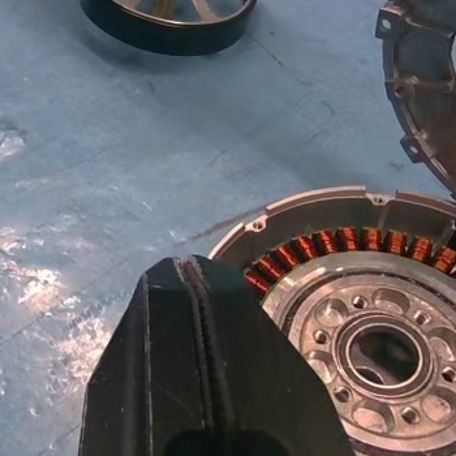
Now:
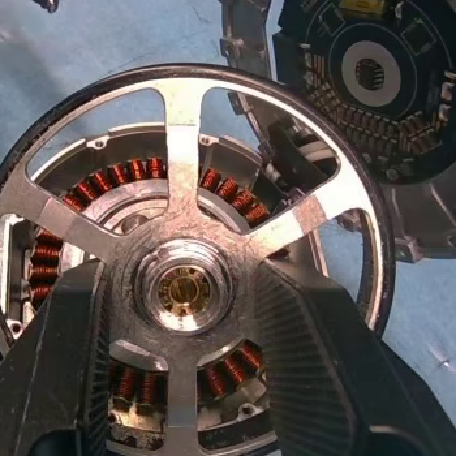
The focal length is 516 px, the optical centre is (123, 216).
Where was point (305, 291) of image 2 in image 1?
on the gripper
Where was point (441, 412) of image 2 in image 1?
on the gripper
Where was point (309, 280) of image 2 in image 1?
on the gripper
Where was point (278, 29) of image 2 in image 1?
out of view
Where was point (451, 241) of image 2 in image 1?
out of view
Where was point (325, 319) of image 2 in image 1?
on the gripper
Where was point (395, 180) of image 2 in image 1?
out of view
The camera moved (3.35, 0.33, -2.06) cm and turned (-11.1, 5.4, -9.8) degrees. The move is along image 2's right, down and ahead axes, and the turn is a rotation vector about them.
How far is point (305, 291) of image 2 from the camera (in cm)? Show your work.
In image 1: it moves with the camera, so can't triangulate
Depth ~ 7.8 cm
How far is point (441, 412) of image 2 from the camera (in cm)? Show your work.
In image 1: it moves with the camera, so can't triangulate
Depth ~ 6.2 cm
